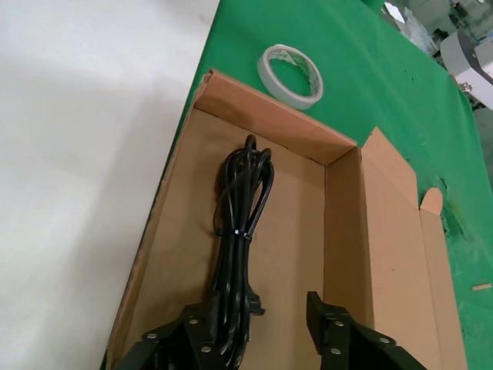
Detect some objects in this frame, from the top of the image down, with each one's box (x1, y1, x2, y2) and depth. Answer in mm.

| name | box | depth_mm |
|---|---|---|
| white tape roll | [257, 44, 324, 109] | 400 |
| brown cardboard box | [108, 71, 465, 370] | 309 |
| black power cable | [211, 135, 274, 370] | 240 |

